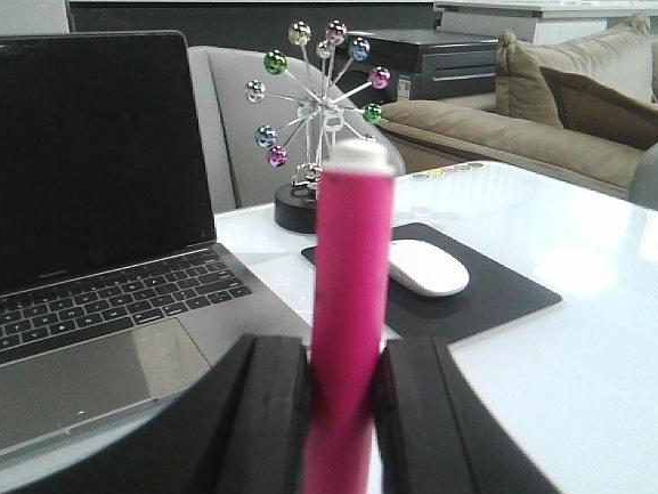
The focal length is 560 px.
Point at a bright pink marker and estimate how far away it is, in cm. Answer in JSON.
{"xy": [356, 187], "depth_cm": 9.8}
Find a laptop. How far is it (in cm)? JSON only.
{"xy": [114, 300], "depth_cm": 47.2}
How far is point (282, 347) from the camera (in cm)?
10.6
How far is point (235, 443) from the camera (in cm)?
8.0
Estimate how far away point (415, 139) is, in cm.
156.9
